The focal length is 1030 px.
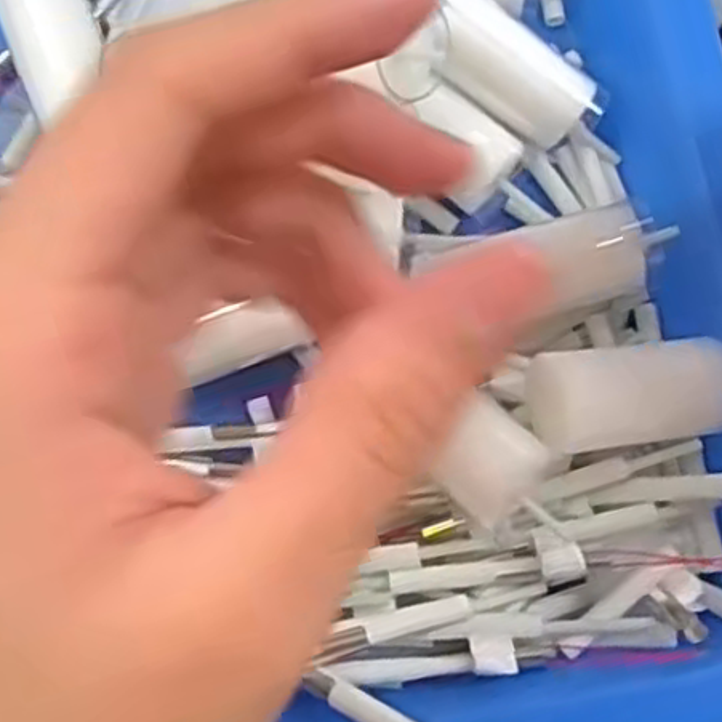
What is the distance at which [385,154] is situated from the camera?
15.5cm

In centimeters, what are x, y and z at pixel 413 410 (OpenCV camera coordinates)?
(0.6, 0.6, 12.4)

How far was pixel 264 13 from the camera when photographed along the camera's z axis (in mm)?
129

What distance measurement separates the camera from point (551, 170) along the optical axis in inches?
9.64

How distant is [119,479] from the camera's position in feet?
0.410

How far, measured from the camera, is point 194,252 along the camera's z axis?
17.1cm

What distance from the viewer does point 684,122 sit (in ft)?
0.729

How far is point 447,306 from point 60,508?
5.1 centimetres

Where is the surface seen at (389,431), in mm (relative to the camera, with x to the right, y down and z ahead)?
(4, 8, 123)

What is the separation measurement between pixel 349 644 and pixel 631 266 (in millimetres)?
97

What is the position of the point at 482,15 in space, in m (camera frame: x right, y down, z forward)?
(0.027, -0.078, 0.226)

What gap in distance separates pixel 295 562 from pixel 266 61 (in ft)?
0.206

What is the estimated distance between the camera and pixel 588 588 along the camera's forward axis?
217 millimetres

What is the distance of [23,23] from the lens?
9.01 inches

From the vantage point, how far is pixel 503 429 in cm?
20.3
